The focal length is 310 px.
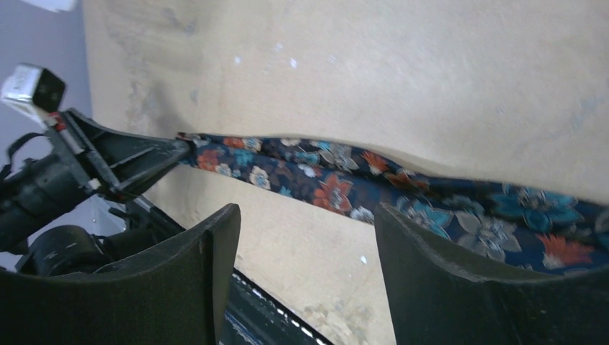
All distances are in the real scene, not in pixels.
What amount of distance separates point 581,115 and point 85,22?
657 millimetres

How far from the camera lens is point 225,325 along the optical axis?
38.1cm

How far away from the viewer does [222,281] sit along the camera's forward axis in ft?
0.39

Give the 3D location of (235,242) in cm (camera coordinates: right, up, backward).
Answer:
(-3.3, -2.9, -13.8)

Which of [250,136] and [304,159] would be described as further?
[250,136]

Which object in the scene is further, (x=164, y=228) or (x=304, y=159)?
(x=164, y=228)

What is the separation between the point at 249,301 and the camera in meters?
0.35

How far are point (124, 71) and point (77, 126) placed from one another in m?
0.18

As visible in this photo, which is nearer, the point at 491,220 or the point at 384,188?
the point at 491,220

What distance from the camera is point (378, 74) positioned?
0.21 meters

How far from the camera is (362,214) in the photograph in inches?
8.43

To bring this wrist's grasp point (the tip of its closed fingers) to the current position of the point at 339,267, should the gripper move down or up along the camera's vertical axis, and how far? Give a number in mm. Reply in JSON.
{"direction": "down", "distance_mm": 59}

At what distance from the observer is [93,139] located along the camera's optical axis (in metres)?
0.32

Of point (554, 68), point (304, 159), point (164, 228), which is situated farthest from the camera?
point (164, 228)

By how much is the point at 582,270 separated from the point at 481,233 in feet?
0.14

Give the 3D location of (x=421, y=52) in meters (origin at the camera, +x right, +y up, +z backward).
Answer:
(0.067, 0.075, -0.187)

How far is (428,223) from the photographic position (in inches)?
7.23

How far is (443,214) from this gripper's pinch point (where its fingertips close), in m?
0.08

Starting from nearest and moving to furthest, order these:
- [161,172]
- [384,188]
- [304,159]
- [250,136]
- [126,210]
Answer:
[384,188]
[304,159]
[250,136]
[161,172]
[126,210]

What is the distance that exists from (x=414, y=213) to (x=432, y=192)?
0.02 m

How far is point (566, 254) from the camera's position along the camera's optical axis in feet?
0.48

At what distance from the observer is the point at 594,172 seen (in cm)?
14.7

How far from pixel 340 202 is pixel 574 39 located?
0.507 feet

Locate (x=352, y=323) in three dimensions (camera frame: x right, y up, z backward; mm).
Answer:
(36, -122, -262)

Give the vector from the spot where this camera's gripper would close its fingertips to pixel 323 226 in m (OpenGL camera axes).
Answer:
(0.013, -0.025, -0.113)

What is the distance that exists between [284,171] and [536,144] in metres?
0.17

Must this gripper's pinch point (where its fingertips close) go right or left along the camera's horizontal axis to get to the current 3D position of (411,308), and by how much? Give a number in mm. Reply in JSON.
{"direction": "right", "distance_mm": 33}
